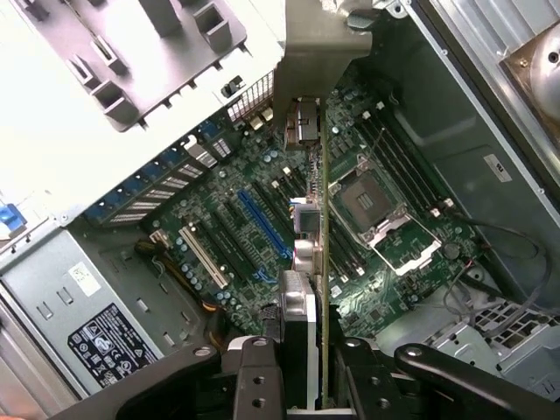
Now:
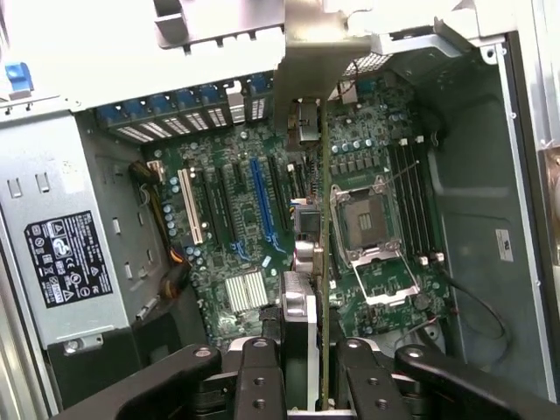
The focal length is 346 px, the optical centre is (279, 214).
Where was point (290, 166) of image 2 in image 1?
[275, 183]
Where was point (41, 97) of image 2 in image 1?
[34, 226]
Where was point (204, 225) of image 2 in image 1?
[222, 268]
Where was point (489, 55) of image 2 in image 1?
[397, 10]
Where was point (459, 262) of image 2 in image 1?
[470, 199]
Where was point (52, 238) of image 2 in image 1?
[92, 339]
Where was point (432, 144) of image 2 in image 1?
[394, 104]
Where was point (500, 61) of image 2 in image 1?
[409, 11]
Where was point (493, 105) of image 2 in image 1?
[425, 49]
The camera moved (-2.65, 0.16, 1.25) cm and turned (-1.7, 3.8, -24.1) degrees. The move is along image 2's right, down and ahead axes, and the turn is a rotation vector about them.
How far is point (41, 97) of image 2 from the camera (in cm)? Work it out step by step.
Same point in image 1: (34, 226)
Lens distortion: small
Corrected for the turn = (34, 226) rotated by (1.7, -3.8, 24.1) degrees = (17, 105)
Shift in x = 17 - 41 = -24 px
Pixels from centre = 17 - 279 = -262 px
Depth = (focal length · move right - pixels from centre · move ahead) / shift = (346 · (-2.65) - (-262) · 1.25) / (-24) = (-916.9 - (-327.5)) / (-24) = -589.4 / (-24) = 24.6 cm
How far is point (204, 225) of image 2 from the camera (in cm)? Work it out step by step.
Same point in image 1: (222, 268)
Lens distortion: small
Corrected for the turn = (222, 268) rotated by (1.7, -3.8, 24.1) degrees = (184, 225)
Shift in x = 184 - 204 = -20 px
Pixels from centre = 184 - 279 = -95 px
Depth = (focal length · move right - pixels from centre · move ahead) / shift = (346 · (-2.65) - (-95) · 1.25) / (-20) = (-916.9 - (-118.75)) / (-20) = -798.15 / (-20) = 39.9 cm
